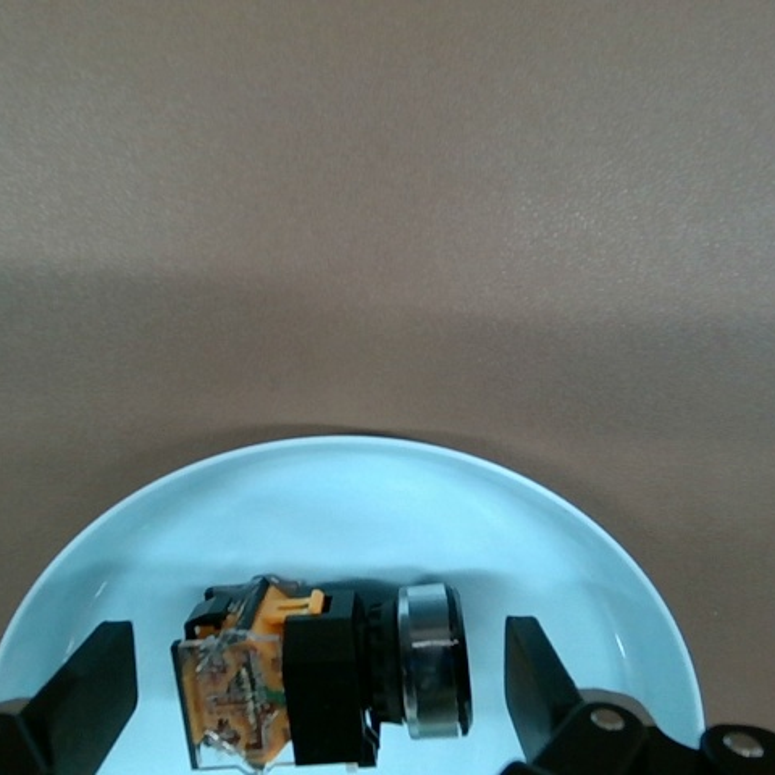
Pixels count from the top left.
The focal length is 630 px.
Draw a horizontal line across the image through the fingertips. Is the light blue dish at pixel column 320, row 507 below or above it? Above
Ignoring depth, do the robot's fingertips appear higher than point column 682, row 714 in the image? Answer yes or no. Yes
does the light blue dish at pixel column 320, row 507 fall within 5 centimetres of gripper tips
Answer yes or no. Yes
